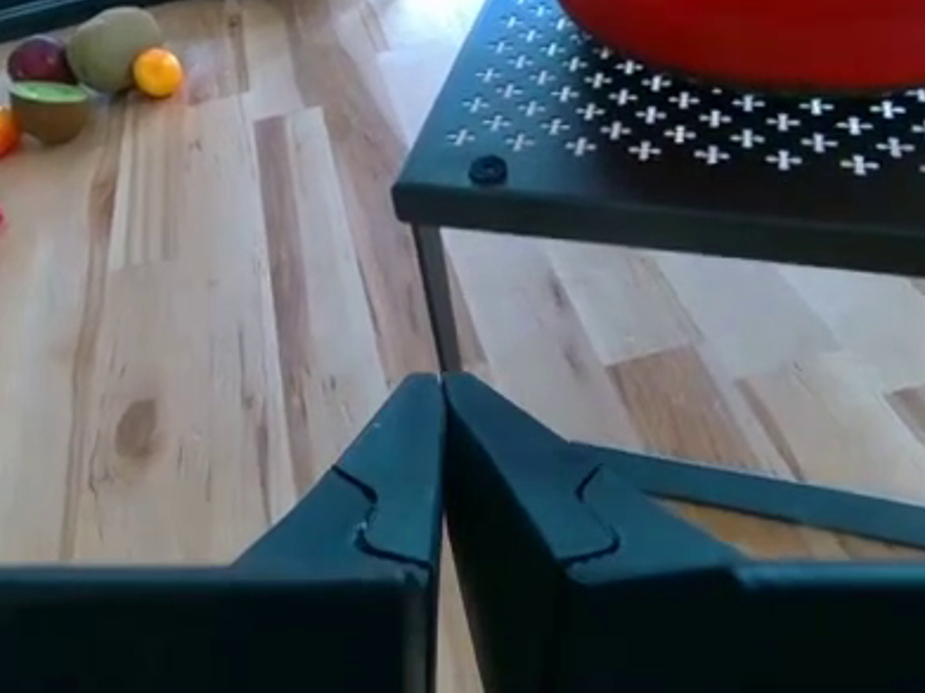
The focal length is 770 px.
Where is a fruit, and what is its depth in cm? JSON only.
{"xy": [117, 34], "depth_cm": 52.6}
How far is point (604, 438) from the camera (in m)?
0.288
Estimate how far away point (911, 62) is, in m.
0.172
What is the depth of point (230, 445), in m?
0.315
